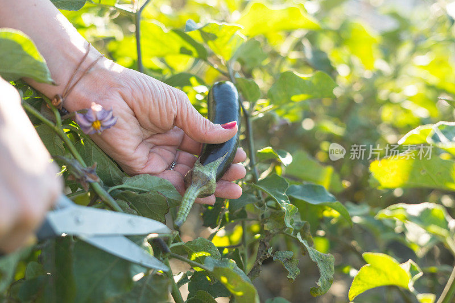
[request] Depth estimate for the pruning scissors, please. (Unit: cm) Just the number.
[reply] 38.5
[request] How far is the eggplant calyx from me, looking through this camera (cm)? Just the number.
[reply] 45.0
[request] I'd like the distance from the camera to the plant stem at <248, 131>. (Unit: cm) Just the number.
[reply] 56.1
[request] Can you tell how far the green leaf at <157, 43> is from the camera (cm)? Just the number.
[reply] 60.9
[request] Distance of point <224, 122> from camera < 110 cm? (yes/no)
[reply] Yes
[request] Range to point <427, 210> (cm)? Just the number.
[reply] 58.4
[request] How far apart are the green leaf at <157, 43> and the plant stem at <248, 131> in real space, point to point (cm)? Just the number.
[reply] 13.9
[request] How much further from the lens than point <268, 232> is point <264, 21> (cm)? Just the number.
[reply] 12.4
